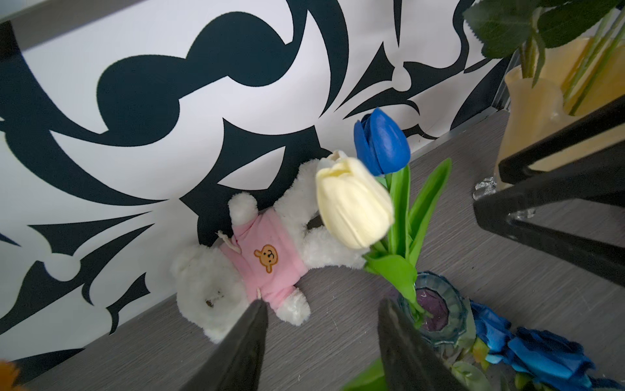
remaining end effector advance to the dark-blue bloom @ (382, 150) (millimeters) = 64
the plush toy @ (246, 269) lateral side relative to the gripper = left
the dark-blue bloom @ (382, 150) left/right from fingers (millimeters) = right by 38
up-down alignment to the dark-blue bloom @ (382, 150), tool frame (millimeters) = up by 48
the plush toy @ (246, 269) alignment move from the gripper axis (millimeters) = left by 110; down by 166
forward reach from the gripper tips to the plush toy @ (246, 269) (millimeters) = 182
